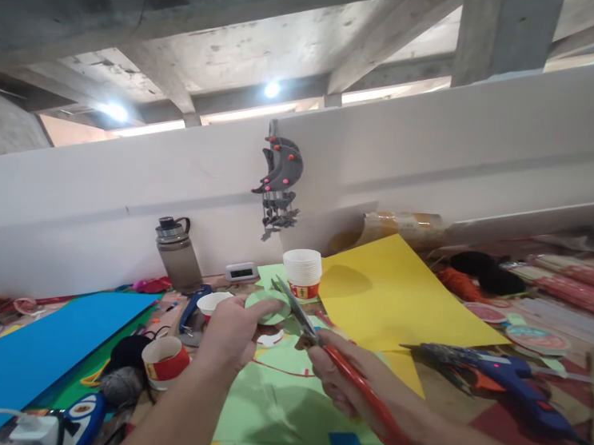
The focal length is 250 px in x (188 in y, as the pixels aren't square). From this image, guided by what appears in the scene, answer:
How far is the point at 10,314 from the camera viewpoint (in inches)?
17.75

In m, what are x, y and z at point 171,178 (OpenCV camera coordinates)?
(-0.299, -0.144, 0.569)

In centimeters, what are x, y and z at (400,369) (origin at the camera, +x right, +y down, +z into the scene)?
(13.4, 26.2, 36.9)

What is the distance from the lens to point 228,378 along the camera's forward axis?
0.739 ft

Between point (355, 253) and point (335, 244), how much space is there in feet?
0.46

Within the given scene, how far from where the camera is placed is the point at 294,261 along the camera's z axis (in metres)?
0.50

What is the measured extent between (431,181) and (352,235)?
0.22 meters

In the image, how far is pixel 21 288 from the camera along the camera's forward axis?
20.10 inches

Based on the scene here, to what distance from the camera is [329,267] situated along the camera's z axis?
0.59 m

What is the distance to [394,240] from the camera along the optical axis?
550mm

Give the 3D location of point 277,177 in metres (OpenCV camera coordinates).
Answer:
(-0.040, -0.112, 0.494)

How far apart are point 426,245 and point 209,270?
1.746ft

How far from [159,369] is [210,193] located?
18.78 inches

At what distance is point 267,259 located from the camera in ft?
2.23

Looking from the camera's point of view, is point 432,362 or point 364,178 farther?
point 364,178

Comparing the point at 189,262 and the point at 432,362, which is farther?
the point at 189,262

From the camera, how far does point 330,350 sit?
24.8 cm

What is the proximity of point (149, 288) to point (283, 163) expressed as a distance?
512 millimetres

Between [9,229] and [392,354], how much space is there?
89.9 centimetres

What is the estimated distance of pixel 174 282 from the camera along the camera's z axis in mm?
581
